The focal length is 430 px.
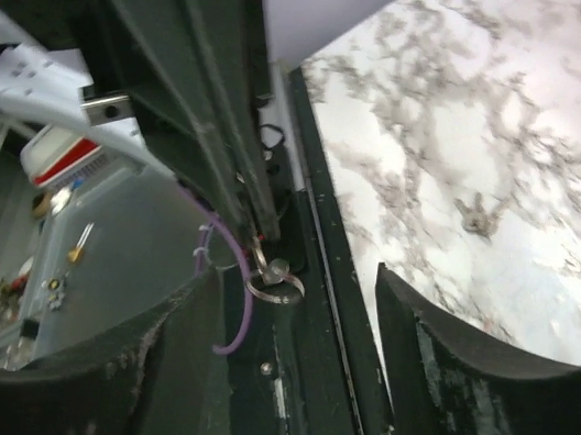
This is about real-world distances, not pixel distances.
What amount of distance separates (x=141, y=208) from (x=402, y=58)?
17.87 inches

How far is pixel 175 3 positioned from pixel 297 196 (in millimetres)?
379

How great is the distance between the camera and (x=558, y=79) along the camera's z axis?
0.386 meters

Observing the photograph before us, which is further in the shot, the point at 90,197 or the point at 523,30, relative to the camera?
the point at 90,197

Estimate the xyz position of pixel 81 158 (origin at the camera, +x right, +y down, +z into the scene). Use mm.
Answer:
(-897, -253, 1909)

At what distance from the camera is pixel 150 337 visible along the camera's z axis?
90 mm

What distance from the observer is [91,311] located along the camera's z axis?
2.104 ft

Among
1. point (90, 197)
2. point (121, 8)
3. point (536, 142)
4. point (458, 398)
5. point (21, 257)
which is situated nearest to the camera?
point (458, 398)

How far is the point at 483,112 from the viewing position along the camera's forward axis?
41.7cm

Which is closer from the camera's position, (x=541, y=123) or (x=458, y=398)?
(x=458, y=398)

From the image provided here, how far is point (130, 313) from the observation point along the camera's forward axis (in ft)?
1.918

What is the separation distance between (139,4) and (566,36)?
17.02 inches

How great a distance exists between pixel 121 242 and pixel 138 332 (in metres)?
0.637

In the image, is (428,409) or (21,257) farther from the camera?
(21,257)

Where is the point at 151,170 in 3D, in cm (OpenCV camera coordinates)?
(-23.5, -7.9, 74.7)

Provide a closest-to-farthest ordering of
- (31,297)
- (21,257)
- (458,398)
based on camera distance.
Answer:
1. (458,398)
2. (31,297)
3. (21,257)

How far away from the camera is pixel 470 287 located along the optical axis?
1.123 feet

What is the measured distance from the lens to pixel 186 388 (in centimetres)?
10.8

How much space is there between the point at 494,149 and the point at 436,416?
37.1 centimetres

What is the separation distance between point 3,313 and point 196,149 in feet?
7.244

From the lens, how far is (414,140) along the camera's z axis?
0.452 m

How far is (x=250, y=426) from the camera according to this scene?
395 mm

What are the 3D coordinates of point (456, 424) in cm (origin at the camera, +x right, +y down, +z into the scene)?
(2.4, 3.1, 6.2)
